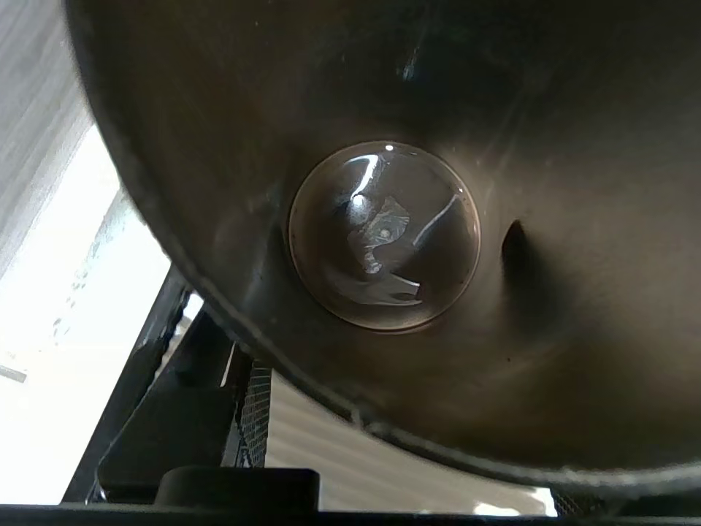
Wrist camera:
[request] Is the surface at (36, 270) less than 30 cm from the camera? Reply YES or NO.
[reply] YES.
[request] Which object lies further away from the lens, the surface at (43, 83) or the surface at (58, 209)?
[reply] The surface at (58, 209).
[request] Along the viewing direction, how far away is the surface at (69, 103) in cm?
[reply] Approx. 15.7 cm.
[request] the depth at the surface at (6, 216) in cm?
[reply] Approx. 14.9 cm.
